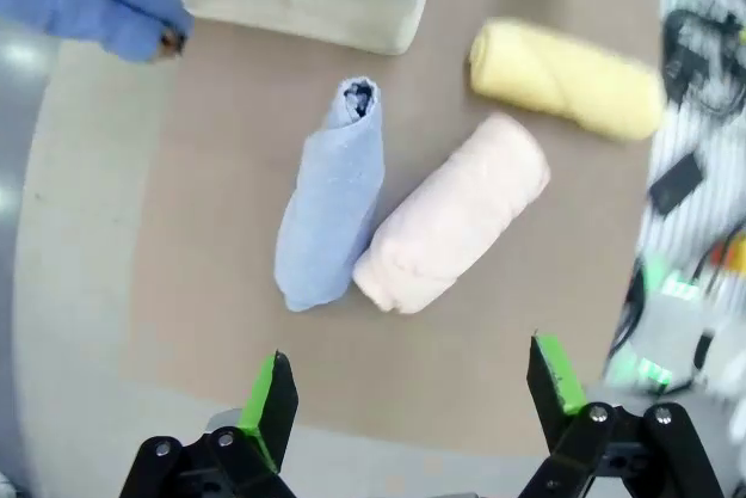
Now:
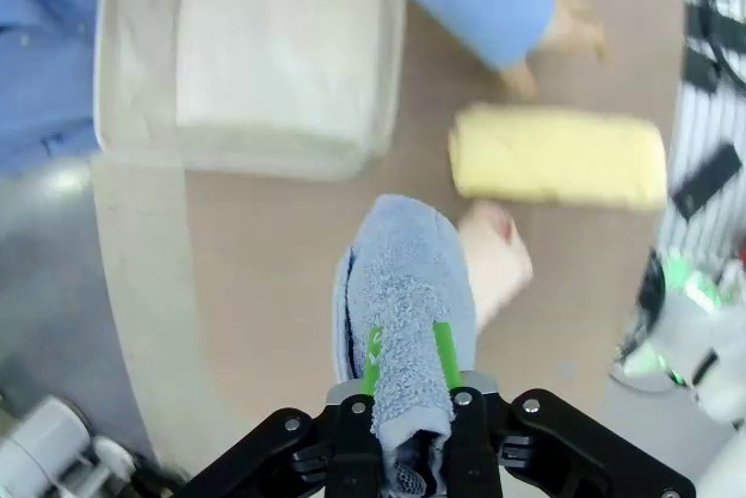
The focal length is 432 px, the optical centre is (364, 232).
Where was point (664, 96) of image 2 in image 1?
[651, 63]
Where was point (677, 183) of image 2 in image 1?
[653, 178]
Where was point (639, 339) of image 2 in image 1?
[622, 341]
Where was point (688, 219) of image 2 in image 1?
[663, 216]
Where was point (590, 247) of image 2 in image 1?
[593, 189]
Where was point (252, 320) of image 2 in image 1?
[208, 235]
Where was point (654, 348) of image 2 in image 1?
[637, 350]
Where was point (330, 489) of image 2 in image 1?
on the gripper
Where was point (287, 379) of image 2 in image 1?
[232, 324]
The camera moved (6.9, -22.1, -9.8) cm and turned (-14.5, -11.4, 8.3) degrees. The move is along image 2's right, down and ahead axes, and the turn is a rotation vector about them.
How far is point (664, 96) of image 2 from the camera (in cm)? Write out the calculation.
Same point in image 1: (651, 63)
Lens distortion: too large to triangulate
Depth: about 39.5 cm
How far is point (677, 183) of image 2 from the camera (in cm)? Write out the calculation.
Same point in image 1: (653, 178)
Lens distortion: too large to triangulate
Depth: about 55.5 cm
